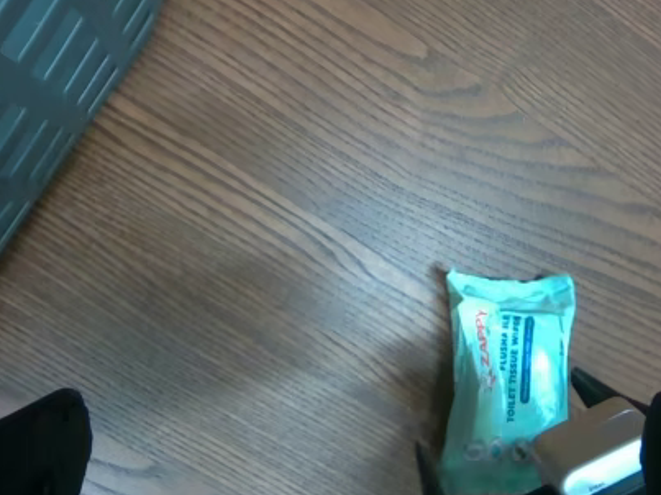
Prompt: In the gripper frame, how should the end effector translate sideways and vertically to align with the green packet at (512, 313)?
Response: 0.087 m right, then 0.103 m down

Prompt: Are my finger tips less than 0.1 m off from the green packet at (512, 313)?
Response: no

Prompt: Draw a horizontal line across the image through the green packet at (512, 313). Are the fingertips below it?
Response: yes

